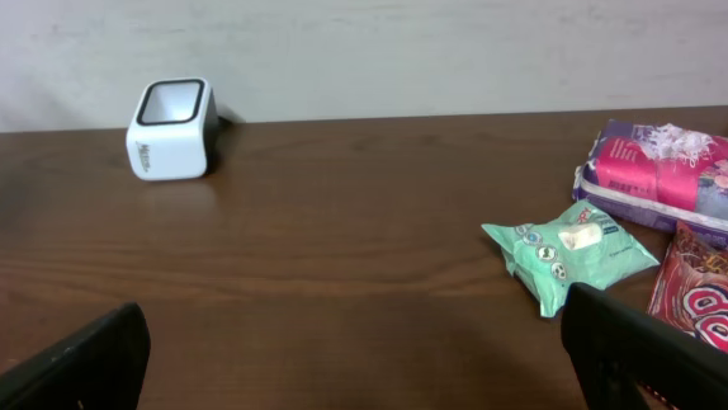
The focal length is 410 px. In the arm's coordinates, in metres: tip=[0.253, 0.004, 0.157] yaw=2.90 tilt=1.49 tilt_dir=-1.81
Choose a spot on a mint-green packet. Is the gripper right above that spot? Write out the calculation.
Mint-green packet: pixel (554, 253)
Going straight down, the gripper lands: below the picture
Gap right in the picture ~ 0.148 m
Gap up in the picture ~ 0.171 m
Picture right, in the arm's axes = (cos(yaw), sin(yaw)) = (cos(2.90), sin(2.90)) = (-0.971, 0.239)
Picture up, in the arm's axes = (-sin(yaw), cos(yaw)) = (-0.239, -0.971)
Move = gap right * picture right + gap up * picture up = 0.148 * (-0.971, 0.239) + 0.171 * (-0.239, -0.971) = (-0.185, -0.131) m
New position = tip + move = (0.253, 0.004) + (-0.185, -0.131) = (0.068, -0.127) m
Length of the move = sqrt((-0.185)**2 + (-0.131)**2) = 0.227 m
Lined up (within 0.02 m)? 0.227 >= 0.02, so no
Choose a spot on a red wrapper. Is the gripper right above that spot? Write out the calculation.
Red wrapper: pixel (693, 302)
Going straight down, the gripper lands: below the picture
Gap right in the picture ~ 0.233 m
Gap up in the picture ~ 0.141 m
Picture right, in the arm's axes = (cos(yaw), sin(yaw)) = (cos(2.90), sin(2.90)) = (-0.971, 0.239)
Picture up, in the arm's axes = (-sin(yaw), cos(yaw)) = (-0.239, -0.971)
Move = gap right * picture right + gap up * picture up = 0.233 * (-0.971, 0.239) + 0.141 * (-0.239, -0.971) = (-0.260, -0.081) m
New position = tip + move = (0.253, 0.004) + (-0.260, -0.081) = (-0.007, -0.077) m
Length of the move = sqrt((-0.260)**2 + (-0.081)**2) = 0.272 m
Lined up (within 0.02 m)? 0.272 >= 0.02, so no
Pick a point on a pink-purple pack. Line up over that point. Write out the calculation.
Pink-purple pack: pixel (665, 175)
Going straight down, the gripper lands: below the picture
Gap right in the picture ~ 0.271 m
Gap up in the picture ~ 0.246 m
Picture right, in the arm's axes = (cos(yaw), sin(yaw)) = (cos(2.90), sin(2.90)) = (-0.971, 0.239)
Picture up, in the arm's axes = (-sin(yaw), cos(yaw)) = (-0.239, -0.971)
Move = gap right * picture right + gap up * picture up = 0.271 * (-0.971, 0.239) + 0.246 * (-0.239, -0.971) = (-0.322, -0.174) m
New position = tip + move = (0.253, 0.004) + (-0.322, -0.174) = (-0.069, -0.170) m
Length of the move = sqrt((-0.322)**2 + (-0.174)**2) = 0.366 m
Lined up before moving (within 0.02 m)? 0.366 >= 0.02, so no
